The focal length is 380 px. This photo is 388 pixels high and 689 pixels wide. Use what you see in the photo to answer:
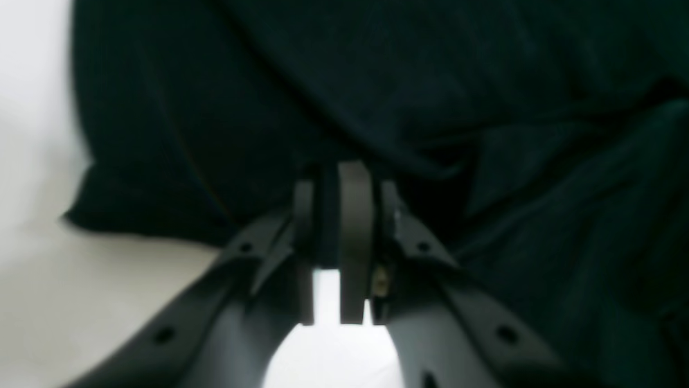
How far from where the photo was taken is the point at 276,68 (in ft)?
0.47

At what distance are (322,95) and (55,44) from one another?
9.3cm

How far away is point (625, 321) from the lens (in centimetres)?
16.1

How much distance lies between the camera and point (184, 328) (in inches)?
2.44

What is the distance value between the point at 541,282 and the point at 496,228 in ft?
0.11

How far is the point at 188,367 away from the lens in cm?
5.4

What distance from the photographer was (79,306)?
0.411 ft

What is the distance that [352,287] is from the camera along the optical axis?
3.62 inches

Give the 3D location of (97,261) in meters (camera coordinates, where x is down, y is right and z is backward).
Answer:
(0.023, -0.085, -0.127)

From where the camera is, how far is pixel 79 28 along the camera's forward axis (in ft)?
0.42

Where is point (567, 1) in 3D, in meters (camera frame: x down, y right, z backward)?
(-0.087, 0.101, -0.175)

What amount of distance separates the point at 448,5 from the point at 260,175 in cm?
10.6

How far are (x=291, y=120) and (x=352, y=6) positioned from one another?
0.172 feet

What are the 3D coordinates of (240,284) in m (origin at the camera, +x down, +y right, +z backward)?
(0.018, -0.021, -0.075)

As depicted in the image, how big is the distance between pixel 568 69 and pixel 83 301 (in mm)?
217

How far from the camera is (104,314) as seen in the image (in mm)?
127

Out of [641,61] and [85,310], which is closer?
[85,310]

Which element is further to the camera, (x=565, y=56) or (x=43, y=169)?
(x=565, y=56)

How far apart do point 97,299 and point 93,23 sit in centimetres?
9.5

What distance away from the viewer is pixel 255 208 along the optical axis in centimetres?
14.0
